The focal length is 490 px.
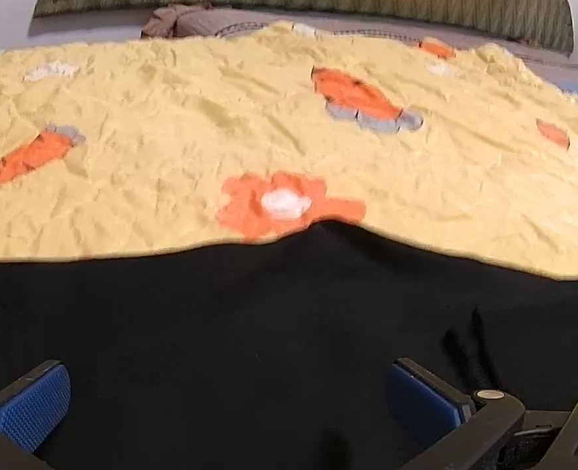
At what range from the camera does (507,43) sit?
5.376 ft

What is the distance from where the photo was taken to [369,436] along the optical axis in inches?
6.88

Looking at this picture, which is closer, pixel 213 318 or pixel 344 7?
pixel 213 318

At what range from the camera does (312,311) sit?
0.221m

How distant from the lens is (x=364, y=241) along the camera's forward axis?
10.64 inches

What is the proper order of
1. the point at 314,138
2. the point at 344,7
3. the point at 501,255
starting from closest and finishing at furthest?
the point at 501,255, the point at 314,138, the point at 344,7

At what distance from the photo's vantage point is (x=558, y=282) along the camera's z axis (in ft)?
0.873

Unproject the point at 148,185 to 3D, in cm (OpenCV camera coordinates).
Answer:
(-9.5, -3.4, 32.6)

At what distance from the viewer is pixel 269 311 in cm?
21.6

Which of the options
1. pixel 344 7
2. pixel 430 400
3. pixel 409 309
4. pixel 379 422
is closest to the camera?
pixel 430 400

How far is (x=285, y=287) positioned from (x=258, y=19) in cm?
100.7

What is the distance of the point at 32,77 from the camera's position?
0.497 meters

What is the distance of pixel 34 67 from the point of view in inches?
21.09

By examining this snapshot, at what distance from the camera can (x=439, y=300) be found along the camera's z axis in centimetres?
24.2

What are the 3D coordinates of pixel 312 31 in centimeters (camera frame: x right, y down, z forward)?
(4.8, -35.6, 81.7)

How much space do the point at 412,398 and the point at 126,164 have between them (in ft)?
0.955

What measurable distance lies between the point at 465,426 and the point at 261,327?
131mm

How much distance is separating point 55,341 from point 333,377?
0.115m

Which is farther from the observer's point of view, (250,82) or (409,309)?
(250,82)

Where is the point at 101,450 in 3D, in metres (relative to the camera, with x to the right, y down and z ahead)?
(-0.063, 0.075, 0.150)

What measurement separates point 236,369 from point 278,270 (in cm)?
6.0

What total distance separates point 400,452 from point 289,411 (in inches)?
1.80

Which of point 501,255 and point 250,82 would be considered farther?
point 250,82
